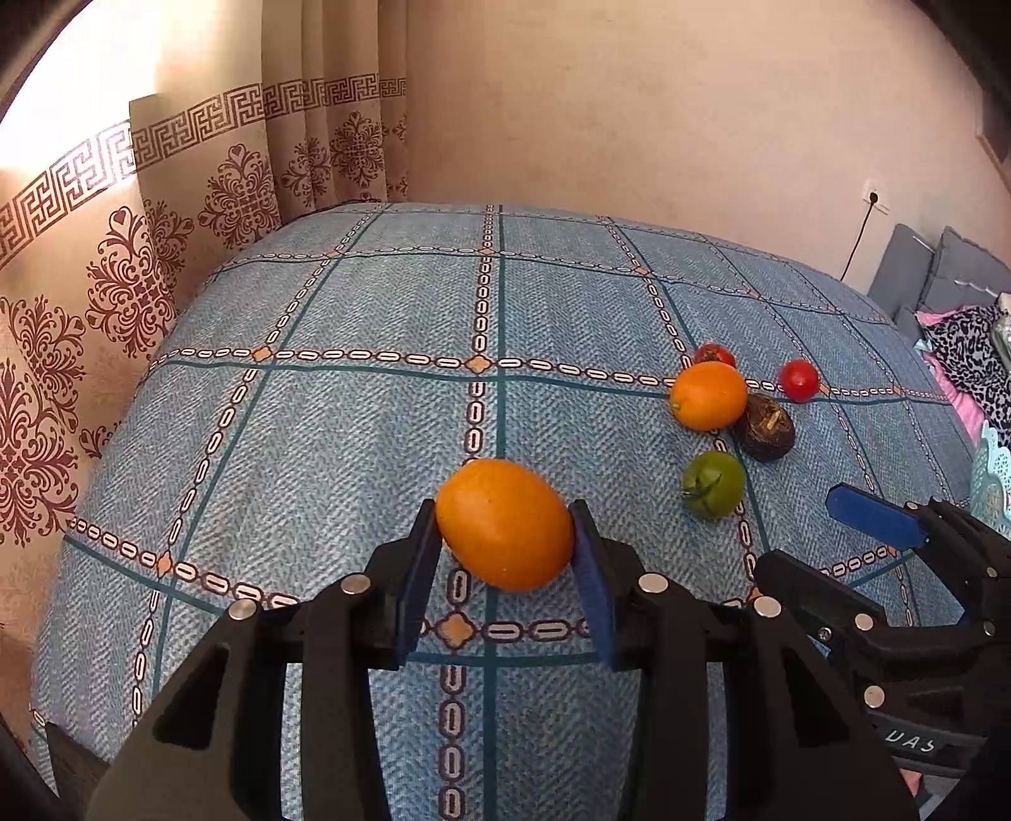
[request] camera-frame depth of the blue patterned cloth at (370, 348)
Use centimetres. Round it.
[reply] about 20 centimetres
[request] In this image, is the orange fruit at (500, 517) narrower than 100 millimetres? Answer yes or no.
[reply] yes
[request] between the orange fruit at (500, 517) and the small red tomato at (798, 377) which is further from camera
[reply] the small red tomato
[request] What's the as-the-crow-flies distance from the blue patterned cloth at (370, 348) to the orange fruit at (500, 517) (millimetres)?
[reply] about 137 millimetres
